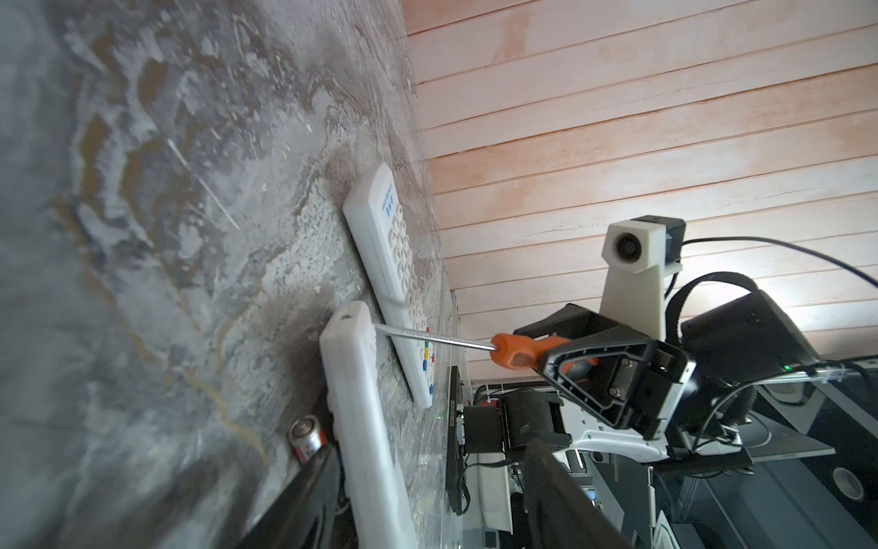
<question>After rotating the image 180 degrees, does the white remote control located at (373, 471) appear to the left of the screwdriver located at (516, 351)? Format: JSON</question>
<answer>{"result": "no"}</answer>
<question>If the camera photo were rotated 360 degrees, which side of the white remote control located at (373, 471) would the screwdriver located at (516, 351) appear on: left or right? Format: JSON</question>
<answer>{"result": "right"}</answer>
